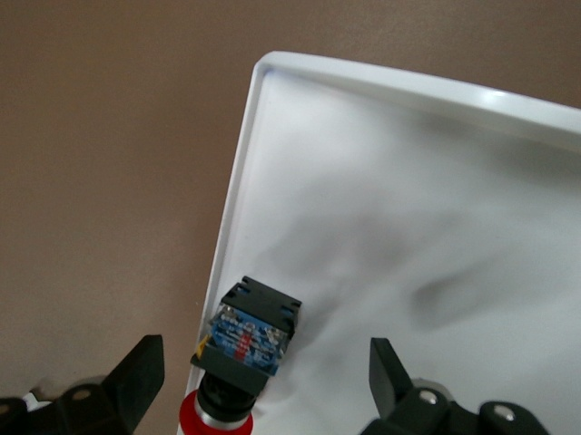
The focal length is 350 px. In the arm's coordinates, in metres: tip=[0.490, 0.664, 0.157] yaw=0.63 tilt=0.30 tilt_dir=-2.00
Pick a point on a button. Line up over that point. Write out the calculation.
Button: pixel (245, 340)
Where the gripper would land: (269, 346)
Gap right in the picture ≈ -0.008 m
Gap up in the picture ≈ 0.008 m
Picture right, in the arm's axes = (cos(yaw), sin(yaw)) = (cos(0.63), sin(0.63)) = (0.808, 0.589)
Picture up, in the arm's axes = (-sin(yaw), cos(yaw)) = (-0.589, 0.808)
Move = gap right × picture right + gap up × picture up = -0.008 × (0.808, 0.589) + 0.008 × (-0.589, 0.808) = (-0.011, 0.002) m
New position = tip + move = (0.490, 0.664) + (-0.011, 0.002) = (0.479, 0.666) m
Length of the move = √((-0.011)² + 0.002²) = 0.011 m
Lined up to begin with (within 0.02 m)? 0.011 < 0.02, so yes
